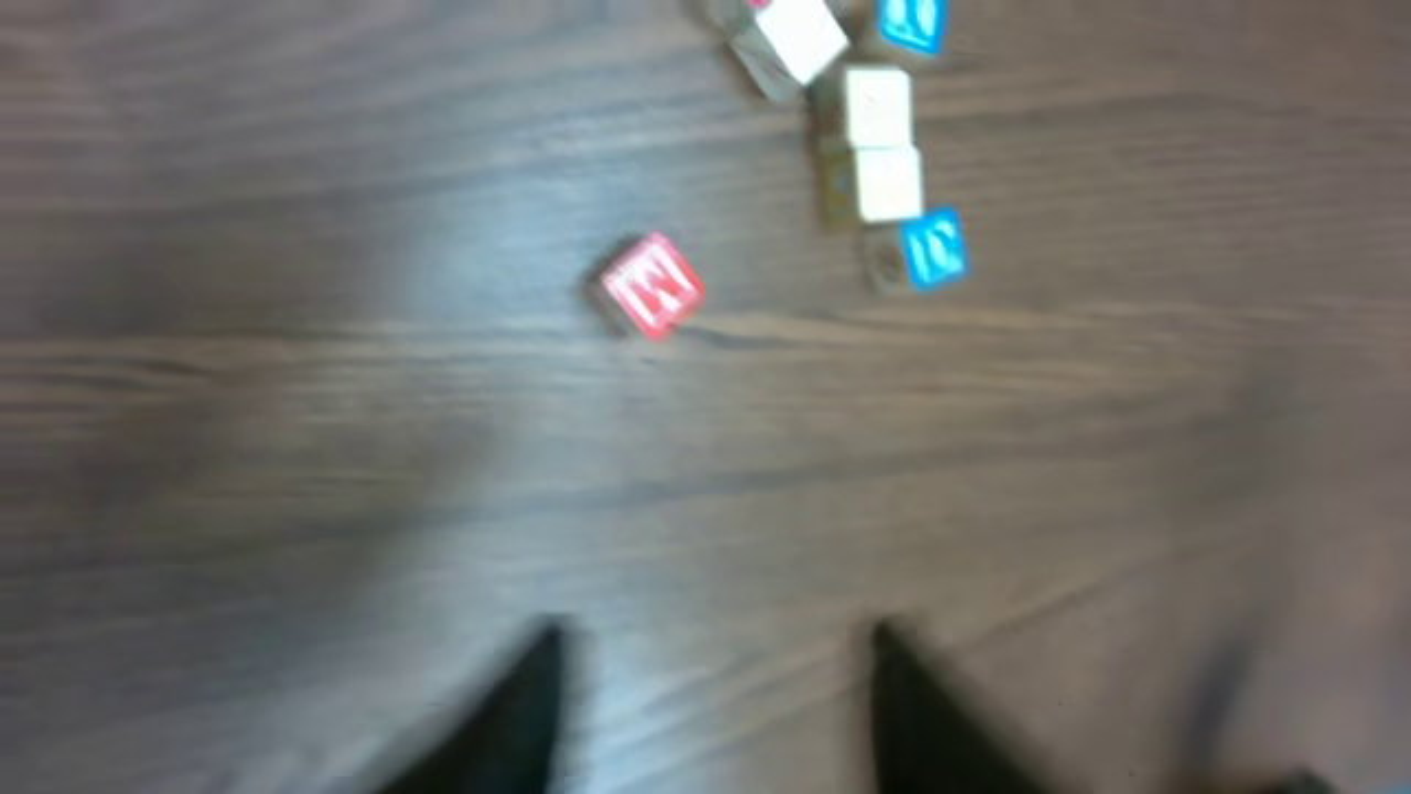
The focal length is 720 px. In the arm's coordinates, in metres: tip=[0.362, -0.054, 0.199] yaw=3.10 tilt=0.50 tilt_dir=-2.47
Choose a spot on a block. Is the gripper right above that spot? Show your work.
Block: pixel (913, 252)
Going straight down, the gripper lands at: (505, 417)
Offset right in the picture ~ 0.169 m
Offset up in the picture ~ 0.068 m
Picture right, in the arm's axes = (cos(yaw), sin(yaw)) = (cos(3.10), sin(3.10)) = (-0.999, 0.042)
Picture up, in the arm's axes = (-sin(yaw), cos(yaw)) = (-0.042, -0.999)
Move = offset right * picture right + offset up * picture up = 0.169 * (-0.999, 0.042) + 0.068 * (-0.042, -0.999) = (-0.172, -0.061) m
Goal = tip + move = (0.362, -0.054) + (-0.172, -0.061) = (0.190, -0.115) m
Length of the move = sqrt((-0.172)**2 + (-0.061)**2) = 0.182 m
Lined up (within 0.02 m)? 0.182 >= 0.02, so no
